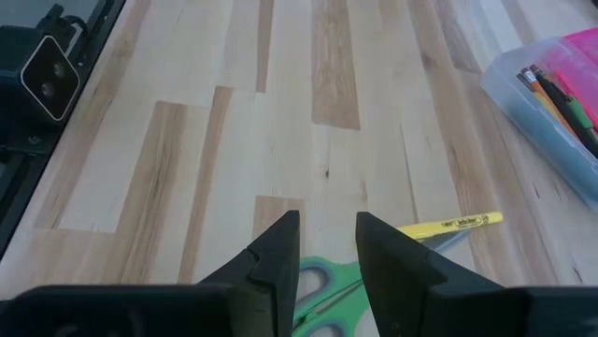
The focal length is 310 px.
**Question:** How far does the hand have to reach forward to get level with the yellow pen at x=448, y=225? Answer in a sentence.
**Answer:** The axial distance from the jaws to the yellow pen at x=448, y=225 is 12.0 centimeters.

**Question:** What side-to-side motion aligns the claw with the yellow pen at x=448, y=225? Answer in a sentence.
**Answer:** The sideways correction needed to align the end effector with the yellow pen at x=448, y=225 is 11.1 centimeters right.

